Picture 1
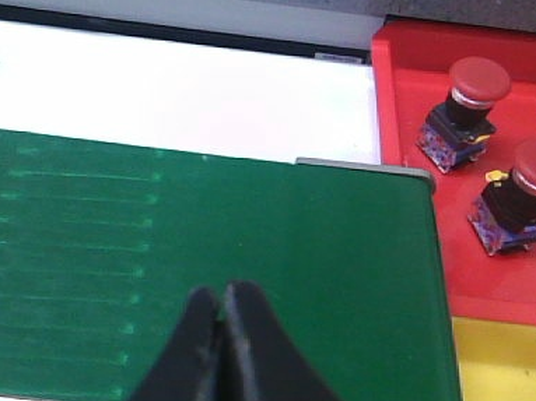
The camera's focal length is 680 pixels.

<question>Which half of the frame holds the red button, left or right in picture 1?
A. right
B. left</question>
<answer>A</answer>
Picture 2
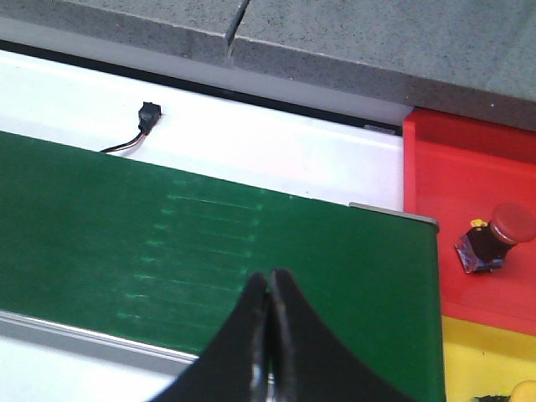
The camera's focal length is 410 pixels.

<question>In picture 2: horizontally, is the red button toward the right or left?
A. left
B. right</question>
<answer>B</answer>
